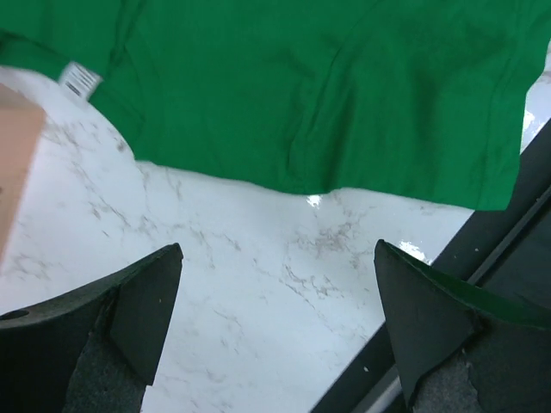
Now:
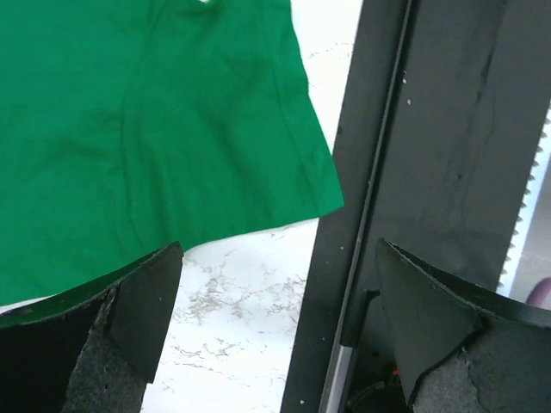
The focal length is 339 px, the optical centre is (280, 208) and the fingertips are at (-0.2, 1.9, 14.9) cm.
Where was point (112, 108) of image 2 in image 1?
[337, 35]
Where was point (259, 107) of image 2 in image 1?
[475, 82]
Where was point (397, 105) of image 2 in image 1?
out of view
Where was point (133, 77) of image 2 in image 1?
[370, 9]
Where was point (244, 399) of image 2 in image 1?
[321, 339]
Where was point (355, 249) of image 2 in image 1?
[488, 257]
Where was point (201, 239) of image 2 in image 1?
[357, 183]
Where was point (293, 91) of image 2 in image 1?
[518, 78]
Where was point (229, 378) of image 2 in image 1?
[318, 315]
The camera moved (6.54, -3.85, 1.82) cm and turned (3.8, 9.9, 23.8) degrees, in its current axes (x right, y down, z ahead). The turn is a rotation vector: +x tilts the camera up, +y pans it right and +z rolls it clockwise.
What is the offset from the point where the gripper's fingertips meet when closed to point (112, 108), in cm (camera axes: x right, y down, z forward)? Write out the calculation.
In image 1: (337, 35)
Lens distortion: small
Without the rotation = (337, 35) rotated by (-3.8, -9.9, -23.8) degrees = (211, 65)
Disparity in x = 211 - 112 = 99 px
Pixels from centre = 211 - 280 = -69 px
Depth = (focal length · move right - pixels from centre · move ahead) / disparity = (339 · 6.54 - (-69) · 1.82) / 99 = (2217.06 - (-125.58)) / 99 = 2342.64 / 99 = 23.7 cm
Right of the camera ≈ -11.9 cm
Down from the camera ≈ -7.0 cm
From the fingertips = (right, down, depth) - fingertips = (-11.9, -7.0, 23.7) - (-0.2, 1.9, 14.9) = (-11.7, -8.9, 8.8) cm
Between the fingers? no
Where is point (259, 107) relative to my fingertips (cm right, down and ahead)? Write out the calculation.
In image 1: (475, 82)
Lens distortion: small
Without the rotation = (475, 82) rotated by (-3.8, -9.9, -23.8) degrees = (346, 64)
Disparity in x = 346 - 259 = 87 px
Pixels from centre = 346 - 280 = 66 px
Depth = (focal length · move right - pixels from centre · move ahead) / disparity = (339 · 6.54 - 66 · 1.82) / 87 = (2217.06 - 120.12) / 87 = 2096.94 / 87 = 24.1 cm
Right of the camera = (x - centre x) · depth / focal length = (259 - 280) · 24.1 / 339 = -1.5 cm
Down from the camera = (y - centre y) · depth / focal length = (107 - 208) · 24.1 / 339 = -7.2 cm
From the fingertips = (right, down, depth) - fingertips = (-1.5, -7.2, 24.1) - (-0.2, 1.9, 14.9) = (-1.3, -9.1, 9.2) cm
Between the fingers? no
